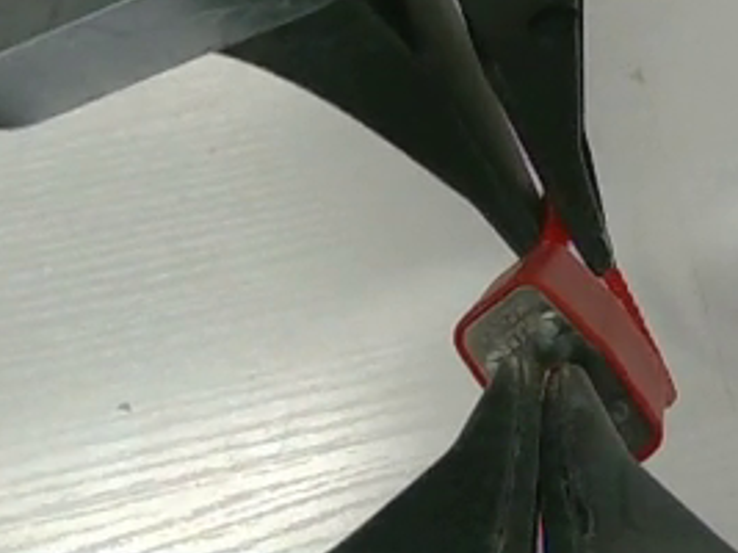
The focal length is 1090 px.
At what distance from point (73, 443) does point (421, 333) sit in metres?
0.10

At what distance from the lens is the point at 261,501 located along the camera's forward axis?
0.32 metres

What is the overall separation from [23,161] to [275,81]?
0.08m

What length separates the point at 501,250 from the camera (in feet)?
1.06

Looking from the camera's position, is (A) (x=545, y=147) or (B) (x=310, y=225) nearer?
(A) (x=545, y=147)

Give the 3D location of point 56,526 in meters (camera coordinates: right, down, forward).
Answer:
(-0.086, 0.070, 0.320)

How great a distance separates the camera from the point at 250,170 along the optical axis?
1.087 ft

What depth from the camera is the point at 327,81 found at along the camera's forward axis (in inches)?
6.53

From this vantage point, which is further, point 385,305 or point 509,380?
point 385,305

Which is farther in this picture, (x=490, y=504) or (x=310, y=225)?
(x=310, y=225)

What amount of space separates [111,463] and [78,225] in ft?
0.23

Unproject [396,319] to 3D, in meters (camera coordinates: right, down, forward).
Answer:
(0.009, 0.013, 0.322)

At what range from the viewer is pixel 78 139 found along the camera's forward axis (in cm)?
33.6

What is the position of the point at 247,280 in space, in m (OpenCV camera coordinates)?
(-0.034, 0.001, 0.327)

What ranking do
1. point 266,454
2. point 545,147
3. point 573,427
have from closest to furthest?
point 573,427
point 545,147
point 266,454

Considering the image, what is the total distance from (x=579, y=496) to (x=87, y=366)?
25.1 cm

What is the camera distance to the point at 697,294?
31.7 centimetres

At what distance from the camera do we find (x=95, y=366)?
12.85 inches

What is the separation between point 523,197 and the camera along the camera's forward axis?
0.21 m

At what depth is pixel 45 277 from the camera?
1.086ft

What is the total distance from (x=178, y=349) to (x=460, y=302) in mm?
82

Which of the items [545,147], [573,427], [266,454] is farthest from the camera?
[266,454]

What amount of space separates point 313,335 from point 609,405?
17.3 cm
